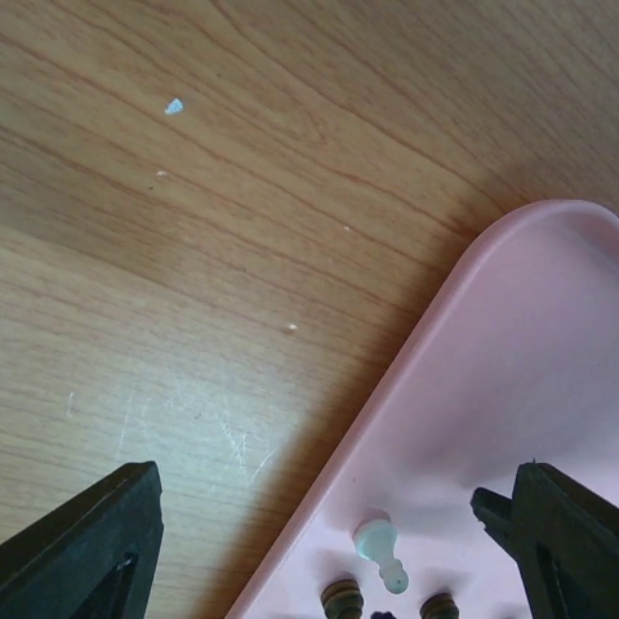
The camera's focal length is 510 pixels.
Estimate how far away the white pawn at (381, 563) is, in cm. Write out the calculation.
Real span ≈ 2.3 cm
Edge pixels: (371, 522), (388, 590)
Span in pixels = √((388 - 371)² + (590 - 522)²) = 70 px
Depth = focal length · real span / span in pixels = 510 · 2.3 / 70 = 16.8 cm
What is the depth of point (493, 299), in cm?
15.7
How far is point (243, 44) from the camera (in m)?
0.109
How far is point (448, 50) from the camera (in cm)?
12.4
